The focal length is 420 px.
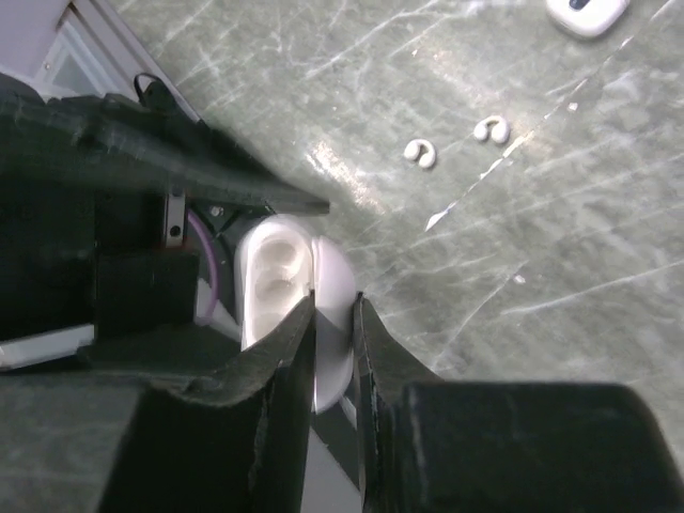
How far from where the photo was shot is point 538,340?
0.34 metres

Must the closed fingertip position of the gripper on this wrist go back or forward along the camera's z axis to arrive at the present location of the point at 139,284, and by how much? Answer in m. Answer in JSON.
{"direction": "forward", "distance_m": 0.042}

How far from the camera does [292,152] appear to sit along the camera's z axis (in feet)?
1.42

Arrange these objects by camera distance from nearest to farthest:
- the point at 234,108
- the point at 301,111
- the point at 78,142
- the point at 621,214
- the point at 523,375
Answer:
the point at 78,142 < the point at 621,214 < the point at 523,375 < the point at 301,111 < the point at 234,108

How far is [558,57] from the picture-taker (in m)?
0.33

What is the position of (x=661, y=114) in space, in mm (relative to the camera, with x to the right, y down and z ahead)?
(229, -102, 305)

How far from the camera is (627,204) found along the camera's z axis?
31.6 centimetres

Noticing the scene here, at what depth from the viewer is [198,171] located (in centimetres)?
14.7

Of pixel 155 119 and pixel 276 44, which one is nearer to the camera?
pixel 155 119

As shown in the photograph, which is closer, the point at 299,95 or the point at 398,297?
the point at 398,297

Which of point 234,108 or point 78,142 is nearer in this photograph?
point 78,142

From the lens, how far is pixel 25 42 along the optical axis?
558 mm

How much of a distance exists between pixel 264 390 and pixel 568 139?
1.117 ft

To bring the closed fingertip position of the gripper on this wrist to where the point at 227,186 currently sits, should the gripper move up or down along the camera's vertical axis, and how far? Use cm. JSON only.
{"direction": "up", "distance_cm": 4.2}

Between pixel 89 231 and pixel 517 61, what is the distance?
334 millimetres

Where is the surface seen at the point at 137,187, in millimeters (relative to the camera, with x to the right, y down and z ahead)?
(-76, -24, 149)

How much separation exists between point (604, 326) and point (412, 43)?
29.0 centimetres

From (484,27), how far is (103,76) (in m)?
0.47

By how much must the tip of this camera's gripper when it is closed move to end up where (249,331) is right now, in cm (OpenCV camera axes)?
(-3.1, 1.0, 0.2)

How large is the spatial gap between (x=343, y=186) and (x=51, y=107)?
0.29 meters

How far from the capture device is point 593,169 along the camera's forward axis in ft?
1.06

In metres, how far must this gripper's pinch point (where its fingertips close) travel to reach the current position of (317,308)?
0.02

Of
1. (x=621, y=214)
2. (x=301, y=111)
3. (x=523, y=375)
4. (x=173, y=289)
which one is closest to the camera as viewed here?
(x=173, y=289)

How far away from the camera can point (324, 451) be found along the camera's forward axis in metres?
0.43

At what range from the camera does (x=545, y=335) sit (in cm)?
34.2

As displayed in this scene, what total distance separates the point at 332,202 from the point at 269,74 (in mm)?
155

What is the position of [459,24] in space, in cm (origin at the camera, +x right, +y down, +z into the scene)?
(9.4, -19.9, 36.0)
